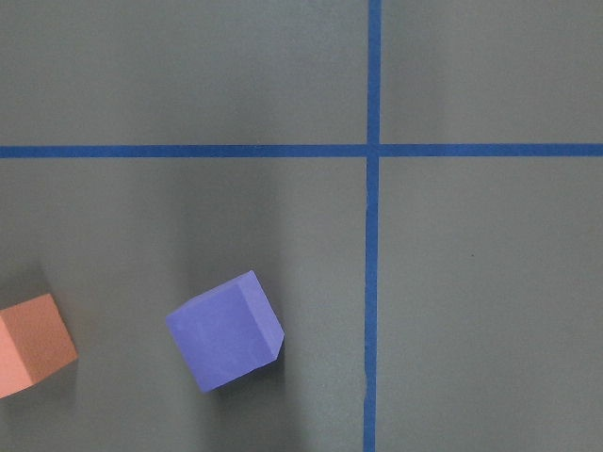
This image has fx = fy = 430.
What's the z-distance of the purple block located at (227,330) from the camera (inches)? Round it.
12 in
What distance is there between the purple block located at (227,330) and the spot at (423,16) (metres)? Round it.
0.29 m
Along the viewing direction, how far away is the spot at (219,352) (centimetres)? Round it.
31 cm
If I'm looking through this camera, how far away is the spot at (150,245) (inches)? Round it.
15 in
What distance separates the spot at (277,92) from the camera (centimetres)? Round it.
35 cm
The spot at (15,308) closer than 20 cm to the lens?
no
